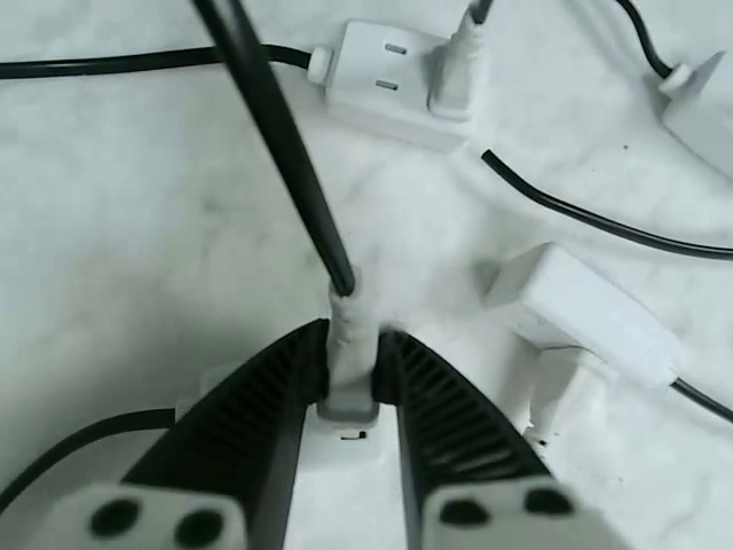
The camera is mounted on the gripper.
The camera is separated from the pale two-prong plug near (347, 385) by 12.7 cm.
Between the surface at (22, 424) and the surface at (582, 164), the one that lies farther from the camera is the surface at (582, 164).
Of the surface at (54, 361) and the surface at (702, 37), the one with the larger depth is the surface at (702, 37).
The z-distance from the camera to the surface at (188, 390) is 15.0 cm.
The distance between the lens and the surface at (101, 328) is 14.9 cm.
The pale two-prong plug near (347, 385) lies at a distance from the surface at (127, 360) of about 6.8 cm.
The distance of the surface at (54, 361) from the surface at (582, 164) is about 17.8 cm.
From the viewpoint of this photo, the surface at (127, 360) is 14.9 cm away.
